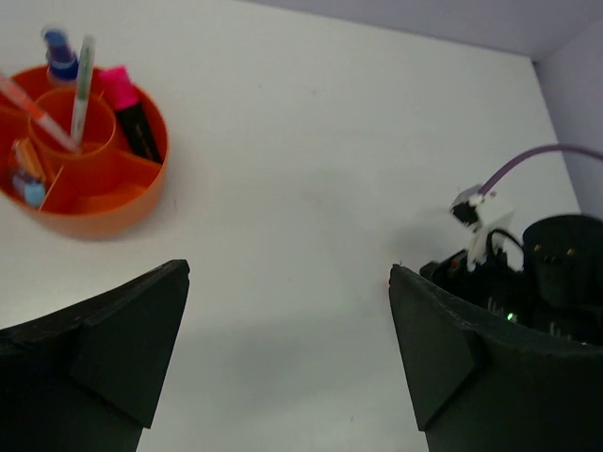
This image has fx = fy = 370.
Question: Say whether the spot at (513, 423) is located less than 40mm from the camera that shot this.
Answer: Nope

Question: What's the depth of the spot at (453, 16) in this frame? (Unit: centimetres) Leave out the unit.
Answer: 63.6

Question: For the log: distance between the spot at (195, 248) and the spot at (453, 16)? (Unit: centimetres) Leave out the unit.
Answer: 58.9

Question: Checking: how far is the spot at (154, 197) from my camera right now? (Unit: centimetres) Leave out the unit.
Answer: 36.1

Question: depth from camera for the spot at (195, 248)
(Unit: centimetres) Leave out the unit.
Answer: 42.2

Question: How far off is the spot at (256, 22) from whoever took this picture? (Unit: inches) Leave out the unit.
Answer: 21.2

